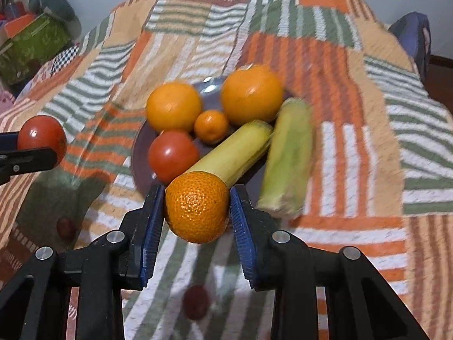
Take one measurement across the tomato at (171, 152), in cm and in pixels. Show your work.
Actual size ≈ 4.6 cm
Edge pixels: (150, 168), (191, 139)
Size in the image = √((191 - 150)² + (168 - 139)²) = 50 px
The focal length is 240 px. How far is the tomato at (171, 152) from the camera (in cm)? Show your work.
Depth = focal length · actual size / size in the image = 240 · 4.6 / 50 = 22.1 cm
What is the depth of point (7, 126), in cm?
32.0
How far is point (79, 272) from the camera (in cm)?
6.3
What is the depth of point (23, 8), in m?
1.069
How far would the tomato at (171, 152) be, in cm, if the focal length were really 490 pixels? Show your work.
Depth = focal length · actual size / size in the image = 490 · 4.6 / 50 = 45.1 cm
